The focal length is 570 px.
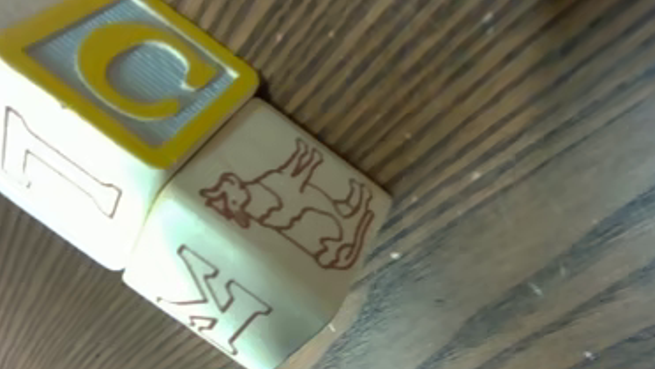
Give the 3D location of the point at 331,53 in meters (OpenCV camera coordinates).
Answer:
(0.001, -0.021, 0.091)

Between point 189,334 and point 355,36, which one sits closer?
point 355,36

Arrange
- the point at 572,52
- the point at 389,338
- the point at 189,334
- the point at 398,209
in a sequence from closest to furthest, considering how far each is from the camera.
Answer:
the point at 572,52
the point at 398,209
the point at 389,338
the point at 189,334

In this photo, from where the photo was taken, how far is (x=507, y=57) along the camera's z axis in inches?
3.16

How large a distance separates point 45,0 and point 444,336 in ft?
0.315

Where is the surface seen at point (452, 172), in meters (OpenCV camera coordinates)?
(0.021, -0.002, 0.095)

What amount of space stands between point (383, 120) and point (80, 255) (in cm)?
10.7

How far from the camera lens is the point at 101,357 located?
198 mm

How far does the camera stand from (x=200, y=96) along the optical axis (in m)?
0.090

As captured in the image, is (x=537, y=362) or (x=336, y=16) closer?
(x=336, y=16)

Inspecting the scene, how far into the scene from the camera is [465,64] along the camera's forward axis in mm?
83

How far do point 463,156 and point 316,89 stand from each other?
0.087 ft

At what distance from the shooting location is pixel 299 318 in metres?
0.084

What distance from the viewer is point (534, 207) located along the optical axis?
0.305ft

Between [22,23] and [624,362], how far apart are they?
116 millimetres

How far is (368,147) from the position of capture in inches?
3.91

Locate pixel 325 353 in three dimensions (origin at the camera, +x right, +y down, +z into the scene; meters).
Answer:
(0.000, 0.042, 0.142)

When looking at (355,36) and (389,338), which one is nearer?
(355,36)

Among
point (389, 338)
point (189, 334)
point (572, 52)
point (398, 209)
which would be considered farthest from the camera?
point (189, 334)

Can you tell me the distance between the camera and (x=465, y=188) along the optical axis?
0.096 meters

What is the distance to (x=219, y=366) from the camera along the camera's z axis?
0.551 feet

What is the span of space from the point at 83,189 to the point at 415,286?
6.5 cm
